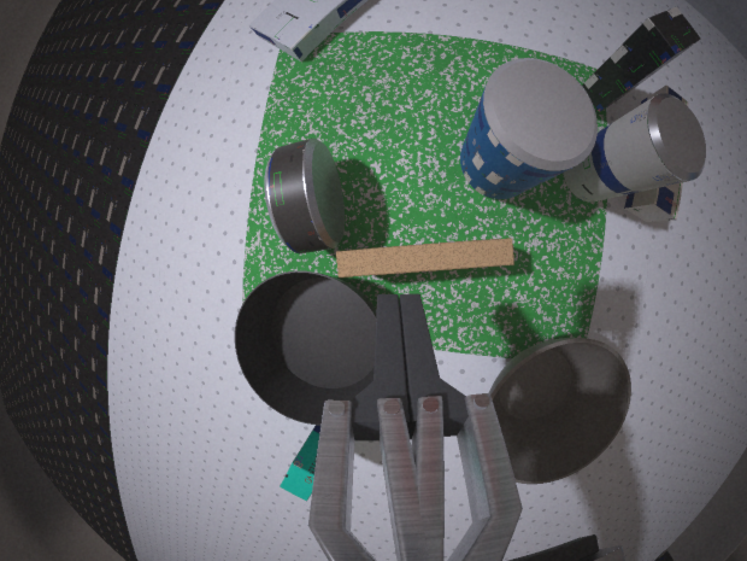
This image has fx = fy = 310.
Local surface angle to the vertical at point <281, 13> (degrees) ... 90
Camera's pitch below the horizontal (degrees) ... 79
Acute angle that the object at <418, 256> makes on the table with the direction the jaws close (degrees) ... 4
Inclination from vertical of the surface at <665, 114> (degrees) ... 90
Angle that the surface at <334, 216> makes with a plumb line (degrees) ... 0
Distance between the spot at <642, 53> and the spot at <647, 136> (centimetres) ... 8.4
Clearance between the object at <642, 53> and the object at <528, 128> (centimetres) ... 8.3
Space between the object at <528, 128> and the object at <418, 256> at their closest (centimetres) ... 3.4
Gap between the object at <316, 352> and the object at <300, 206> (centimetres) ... 1.3
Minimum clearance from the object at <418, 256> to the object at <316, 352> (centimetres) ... 0.5
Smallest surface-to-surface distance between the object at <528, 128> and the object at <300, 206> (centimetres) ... 10.4
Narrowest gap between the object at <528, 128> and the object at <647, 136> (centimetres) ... 2.9
